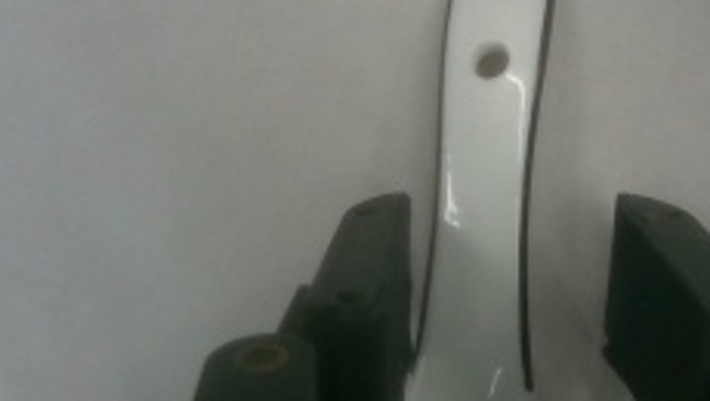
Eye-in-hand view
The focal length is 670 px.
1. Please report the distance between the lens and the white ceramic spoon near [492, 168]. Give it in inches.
3.9 in.
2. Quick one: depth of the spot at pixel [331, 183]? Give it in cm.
11.8 cm.
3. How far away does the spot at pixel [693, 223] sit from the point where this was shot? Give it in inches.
3.2 in.
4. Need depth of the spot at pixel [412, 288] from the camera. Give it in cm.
9.3 cm.
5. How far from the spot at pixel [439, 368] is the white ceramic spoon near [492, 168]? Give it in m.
0.031 m.
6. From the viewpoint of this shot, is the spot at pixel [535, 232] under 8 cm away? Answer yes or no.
No.
